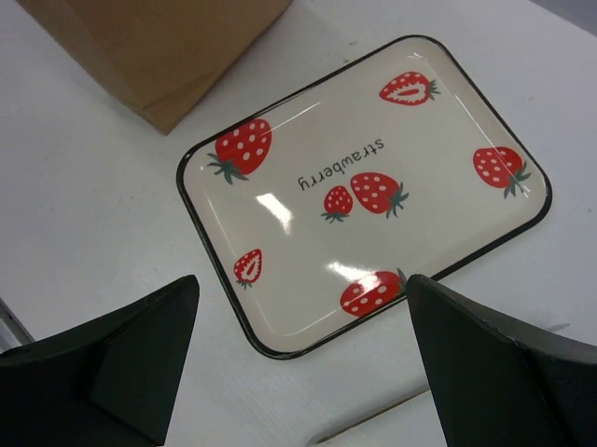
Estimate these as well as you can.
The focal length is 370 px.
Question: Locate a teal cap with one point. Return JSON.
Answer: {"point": null}

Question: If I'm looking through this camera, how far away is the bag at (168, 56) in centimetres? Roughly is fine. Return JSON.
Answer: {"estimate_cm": 36}

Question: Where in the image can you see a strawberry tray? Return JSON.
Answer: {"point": [364, 186]}

